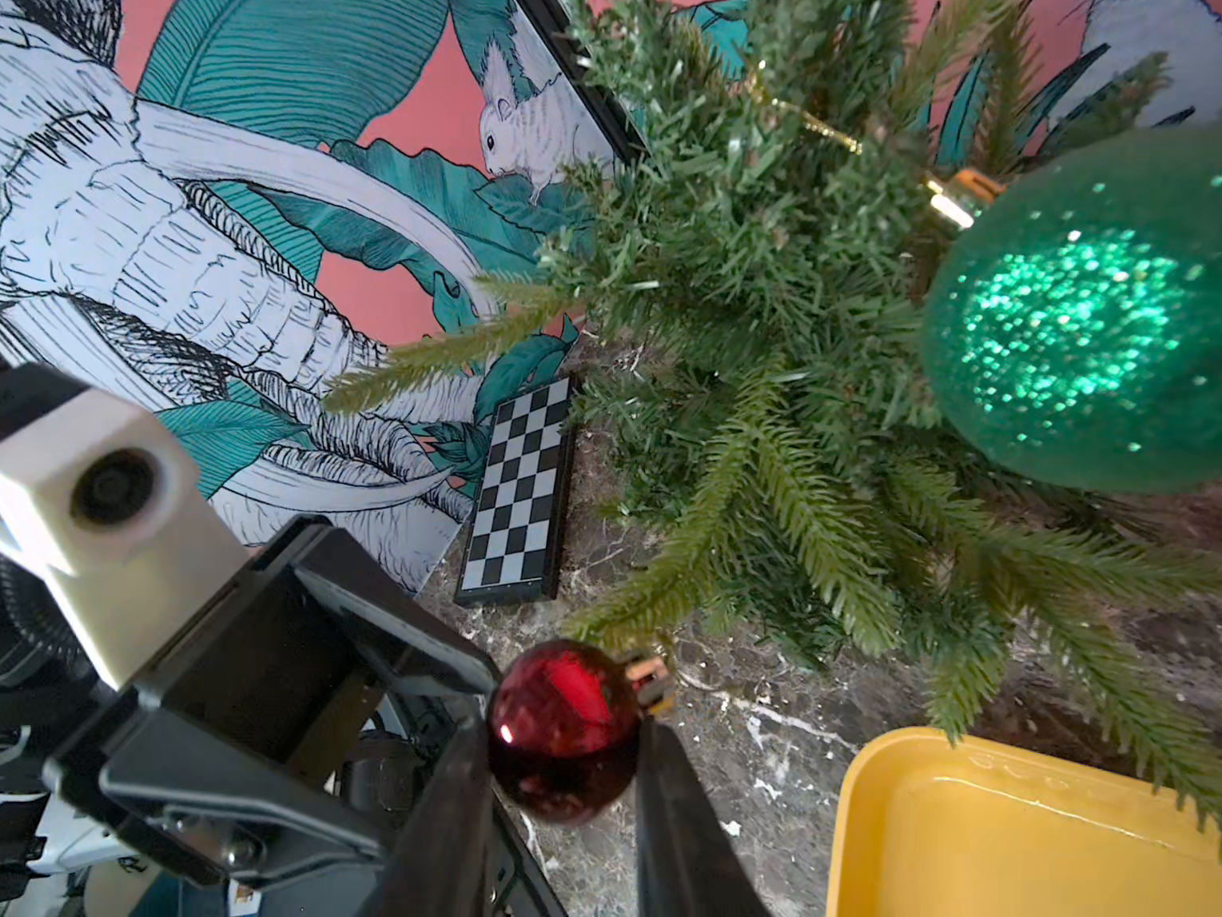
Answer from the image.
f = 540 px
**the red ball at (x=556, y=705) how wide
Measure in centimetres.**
2.5cm

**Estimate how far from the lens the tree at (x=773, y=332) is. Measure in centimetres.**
21.2cm

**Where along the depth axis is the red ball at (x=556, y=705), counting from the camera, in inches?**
3.5in

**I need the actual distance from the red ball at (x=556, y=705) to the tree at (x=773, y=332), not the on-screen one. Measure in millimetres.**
172mm

